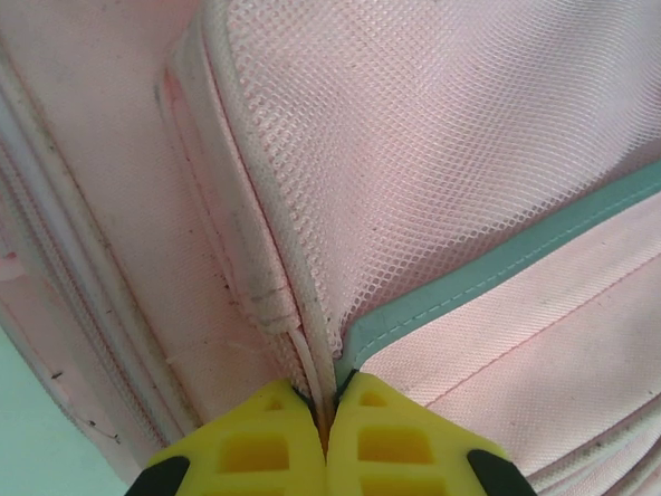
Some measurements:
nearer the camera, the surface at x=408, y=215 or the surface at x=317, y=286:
The surface at x=317, y=286.
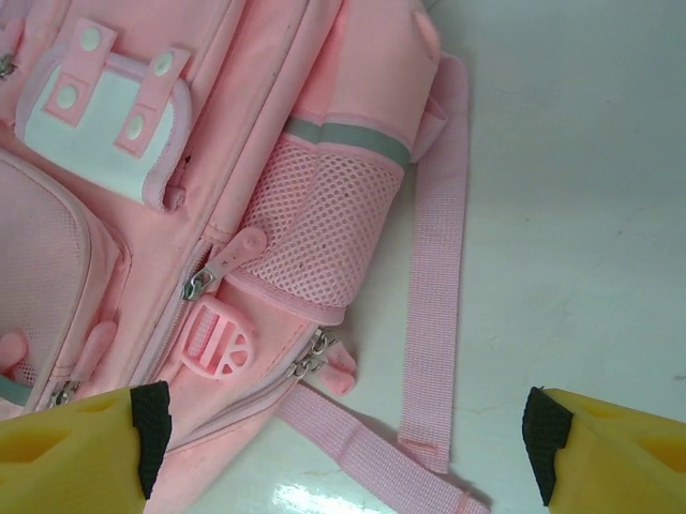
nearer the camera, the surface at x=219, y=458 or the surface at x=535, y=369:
The surface at x=535, y=369.
